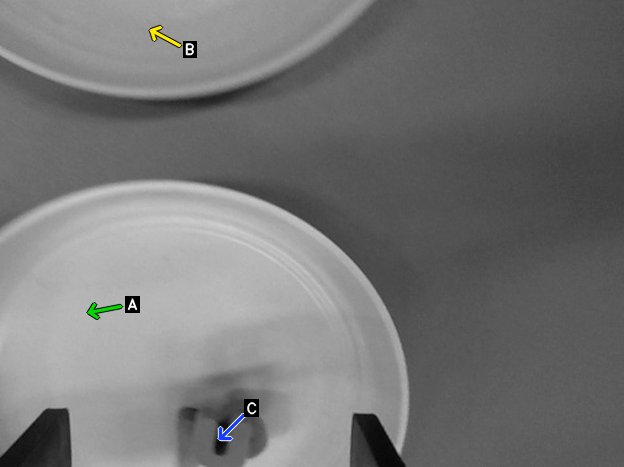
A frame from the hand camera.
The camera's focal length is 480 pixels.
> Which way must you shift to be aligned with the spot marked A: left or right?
left
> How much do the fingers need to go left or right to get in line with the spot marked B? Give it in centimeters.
2.1 to the left
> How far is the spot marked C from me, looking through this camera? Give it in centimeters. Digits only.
20.3
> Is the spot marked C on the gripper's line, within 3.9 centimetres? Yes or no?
yes
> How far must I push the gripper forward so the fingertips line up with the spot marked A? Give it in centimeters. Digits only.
3.8
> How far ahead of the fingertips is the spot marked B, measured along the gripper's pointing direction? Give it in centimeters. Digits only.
1.3
